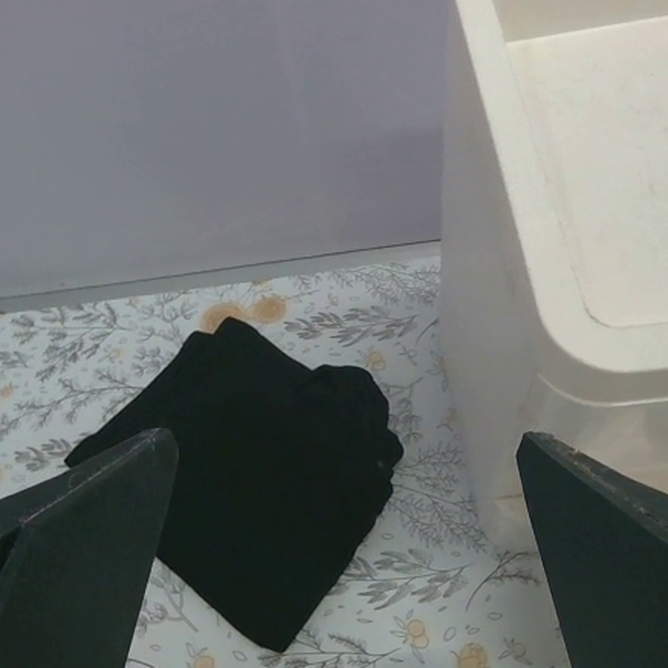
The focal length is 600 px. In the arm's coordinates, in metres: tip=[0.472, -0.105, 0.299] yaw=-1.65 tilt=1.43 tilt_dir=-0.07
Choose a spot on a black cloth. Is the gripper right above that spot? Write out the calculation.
Black cloth: at (259, 459)
Where the gripper would land: (386, 624)
Offset right in the picture: about -0.087 m
Offset up in the picture: about 0.107 m
Picture right, in the arm's axes = (cos(yaw), sin(yaw)) = (cos(-1.65), sin(-1.65)) = (-0.079, -0.997)
Picture up, in the arm's axes = (-sin(yaw), cos(yaw)) = (0.997, -0.079)
Move = offset right * picture right + offset up * picture up = -0.087 * (-0.079, -0.997) + 0.107 * (0.997, -0.079) = (0.114, 0.078) m
Target = tip + move = (0.472, -0.105) + (0.114, 0.078) = (0.586, -0.027) m
Distance to move = sqrt(0.114^2 + 0.078^2) = 0.138 m
Lined up (within 0.02 m)? 0.138 >= 0.02, so no
